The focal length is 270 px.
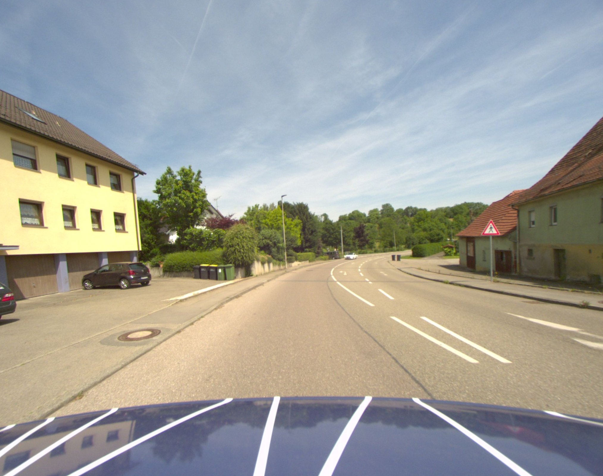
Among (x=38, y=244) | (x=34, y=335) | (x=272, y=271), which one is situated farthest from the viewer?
(x=272, y=271)

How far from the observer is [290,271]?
88.5 feet

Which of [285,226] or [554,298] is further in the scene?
[285,226]

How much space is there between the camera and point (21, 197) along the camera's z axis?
11.7m

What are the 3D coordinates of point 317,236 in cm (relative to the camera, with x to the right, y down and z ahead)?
(247, -6, 4900)

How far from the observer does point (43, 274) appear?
12.6 metres

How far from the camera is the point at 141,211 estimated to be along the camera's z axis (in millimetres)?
20122

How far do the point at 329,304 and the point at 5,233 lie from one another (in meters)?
14.3

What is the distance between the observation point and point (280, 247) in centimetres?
2760

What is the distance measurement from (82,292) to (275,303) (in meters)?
12.0

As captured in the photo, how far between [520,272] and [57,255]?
2927 centimetres

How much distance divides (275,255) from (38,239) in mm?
17760

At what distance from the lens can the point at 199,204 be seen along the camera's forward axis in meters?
21.4

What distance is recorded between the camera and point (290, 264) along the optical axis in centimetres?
3616

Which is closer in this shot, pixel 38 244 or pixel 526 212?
pixel 38 244

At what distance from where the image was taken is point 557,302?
9.34 m

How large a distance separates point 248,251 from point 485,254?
22415 millimetres

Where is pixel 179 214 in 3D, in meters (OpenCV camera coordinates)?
(-9.37, -1.76, 19.97)

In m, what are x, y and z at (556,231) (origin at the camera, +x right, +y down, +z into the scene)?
(13.99, -0.27, 16.47)

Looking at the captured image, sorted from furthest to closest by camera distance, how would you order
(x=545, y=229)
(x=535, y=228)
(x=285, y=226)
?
(x=285, y=226), (x=535, y=228), (x=545, y=229)

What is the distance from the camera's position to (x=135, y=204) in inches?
754

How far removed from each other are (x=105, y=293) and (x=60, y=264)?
3067 mm
